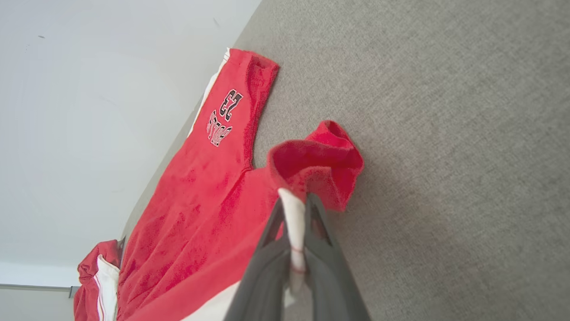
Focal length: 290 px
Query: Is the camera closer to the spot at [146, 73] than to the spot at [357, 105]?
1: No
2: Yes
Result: 1
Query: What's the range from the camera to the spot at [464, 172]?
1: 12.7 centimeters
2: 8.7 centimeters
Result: 1
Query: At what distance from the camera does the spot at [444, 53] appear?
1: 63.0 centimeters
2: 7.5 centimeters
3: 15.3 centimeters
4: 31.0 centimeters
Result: 3
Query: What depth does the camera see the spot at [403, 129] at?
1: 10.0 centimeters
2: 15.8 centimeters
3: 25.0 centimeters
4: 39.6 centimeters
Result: 2
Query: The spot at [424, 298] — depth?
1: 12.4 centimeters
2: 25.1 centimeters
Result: 1
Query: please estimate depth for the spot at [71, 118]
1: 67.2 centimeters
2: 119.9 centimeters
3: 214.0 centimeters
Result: 1
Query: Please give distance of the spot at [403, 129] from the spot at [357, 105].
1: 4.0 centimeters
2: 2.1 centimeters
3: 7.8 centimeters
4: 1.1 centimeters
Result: 1
